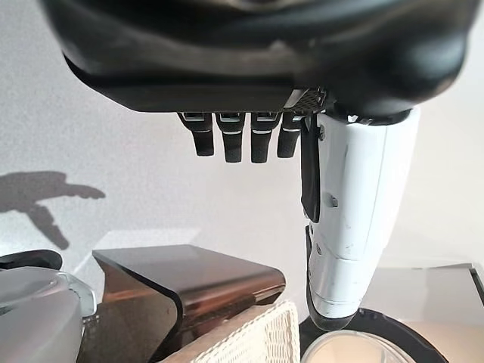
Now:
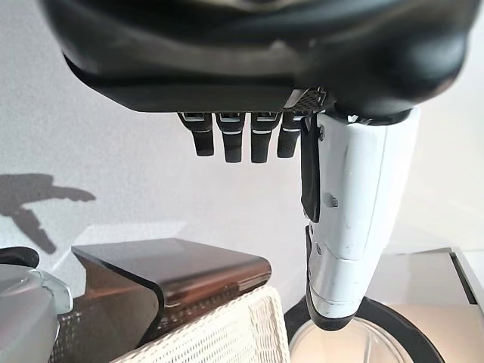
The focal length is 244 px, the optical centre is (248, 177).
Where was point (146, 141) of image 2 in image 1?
[164, 149]
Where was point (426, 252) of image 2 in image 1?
[445, 267]
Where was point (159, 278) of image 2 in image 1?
[176, 287]
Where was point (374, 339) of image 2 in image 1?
[389, 357]
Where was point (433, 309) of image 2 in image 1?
[452, 328]
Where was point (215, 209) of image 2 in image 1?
[229, 217]
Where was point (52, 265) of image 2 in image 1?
[74, 268]
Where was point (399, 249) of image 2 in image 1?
[416, 263]
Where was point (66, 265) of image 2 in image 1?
[86, 268]
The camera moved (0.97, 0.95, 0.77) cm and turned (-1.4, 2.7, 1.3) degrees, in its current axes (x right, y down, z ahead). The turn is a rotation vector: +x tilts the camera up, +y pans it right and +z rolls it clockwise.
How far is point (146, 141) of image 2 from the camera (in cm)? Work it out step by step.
Match in image 1: (164, 149)
Lens distortion: small
With the camera's turn undone = (164, 149) rotated by (1.4, -2.7, -1.3) degrees = (150, 144)
Shift in x = 150 - 146 = 4 px, too small to triangulate
Depth ≈ 68.9 cm
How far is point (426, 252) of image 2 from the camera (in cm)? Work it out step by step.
Match in image 1: (445, 267)
Lens distortion: small
With the camera's turn undone = (445, 267) rotated by (1.4, -2.7, -1.3) degrees = (427, 253)
Shift in x = 427 - 426 = 1 px, too small to triangulate
Depth ≈ 130.7 cm
